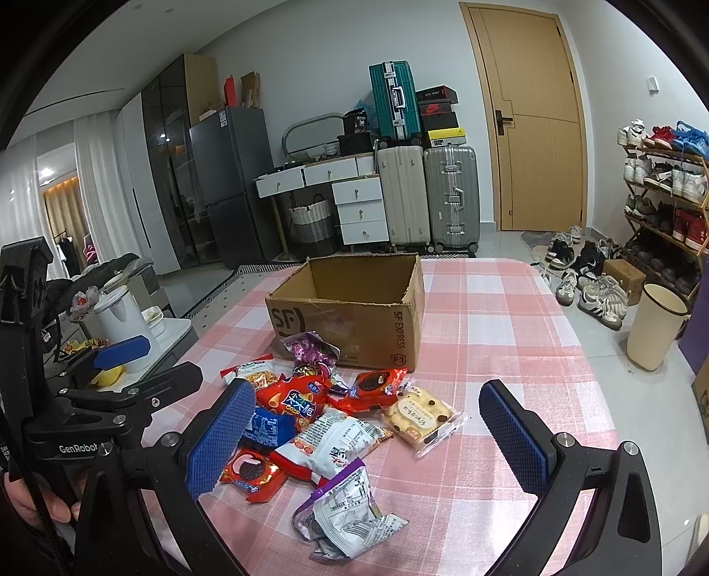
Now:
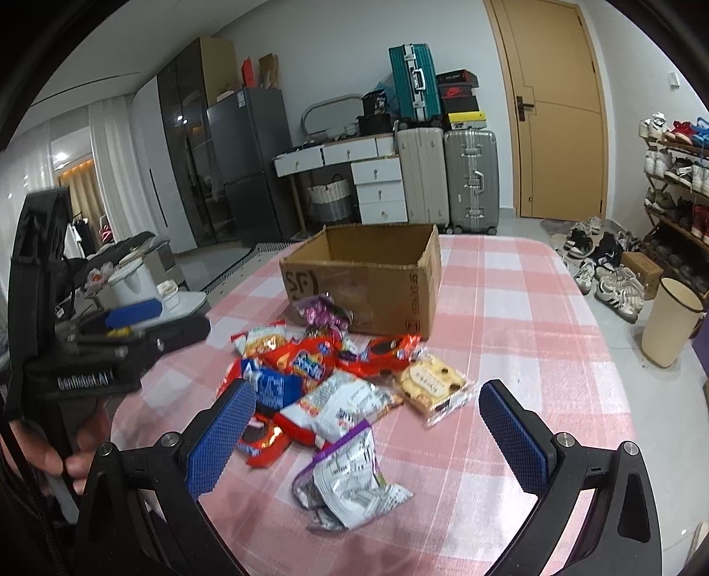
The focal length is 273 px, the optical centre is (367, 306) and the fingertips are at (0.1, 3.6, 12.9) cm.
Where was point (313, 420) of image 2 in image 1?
[308, 458]
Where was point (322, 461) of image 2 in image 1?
[320, 498]
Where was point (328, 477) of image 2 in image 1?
[327, 513]
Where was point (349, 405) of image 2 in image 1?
[342, 443]
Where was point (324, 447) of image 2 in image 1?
[320, 483]
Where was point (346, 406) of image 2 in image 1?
[339, 444]
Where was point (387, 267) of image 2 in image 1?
[371, 305]
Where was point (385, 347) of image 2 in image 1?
[373, 382]
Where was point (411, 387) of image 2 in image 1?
[400, 420]
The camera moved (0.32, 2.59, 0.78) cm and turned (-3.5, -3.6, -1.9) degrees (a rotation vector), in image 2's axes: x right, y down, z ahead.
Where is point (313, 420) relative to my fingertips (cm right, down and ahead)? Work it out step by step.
In image 1: (308, 458)
Lens distortion: too large to triangulate
Depth by eye ≈ 24.4 cm
Right of the camera ≈ -5.2 cm
Down from the camera ≈ 11.0 cm
From the fingertips = (right, down, depth) − fingertips = (-5.2, 11.0, 24.4) − (0.1, 3.6, 12.9) = (-5.3, 7.4, 11.5) cm
Would closing now pinch that exact spot? no
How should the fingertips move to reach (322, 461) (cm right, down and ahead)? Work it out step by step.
In image 1: (320, 498)
Lens distortion: too large to triangulate
Depth by eye ≈ 20.1 cm
Right of the camera ≈ -3.8 cm
Down from the camera ≈ 13.1 cm
From the fingertips = (right, down, depth) − fingertips = (-3.8, 13.1, 20.1) − (0.1, 3.6, 12.9) = (-3.9, 9.5, 7.2) cm
Would closing now pinch that exact spot? no
